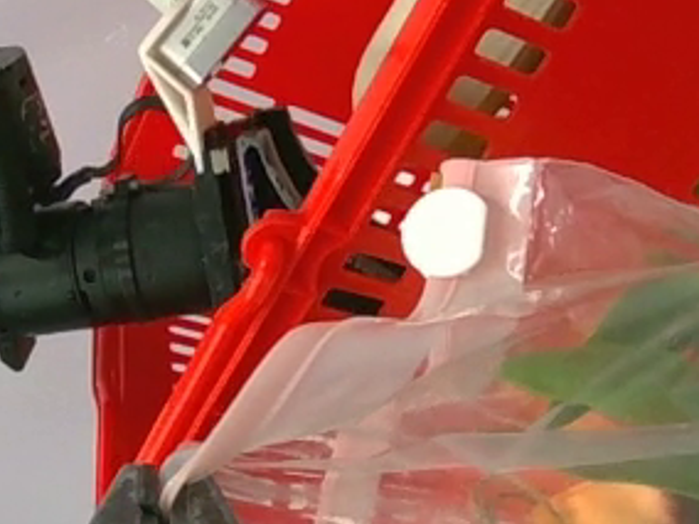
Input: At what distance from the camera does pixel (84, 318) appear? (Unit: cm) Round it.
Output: 44 cm
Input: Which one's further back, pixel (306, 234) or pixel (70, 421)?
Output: pixel (70, 421)
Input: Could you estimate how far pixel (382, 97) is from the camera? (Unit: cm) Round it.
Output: 31 cm
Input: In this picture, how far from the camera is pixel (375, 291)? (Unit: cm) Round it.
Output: 36 cm
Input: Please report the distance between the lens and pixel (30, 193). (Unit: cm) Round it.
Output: 42 cm
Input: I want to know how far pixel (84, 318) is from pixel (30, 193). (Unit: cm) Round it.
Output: 6 cm
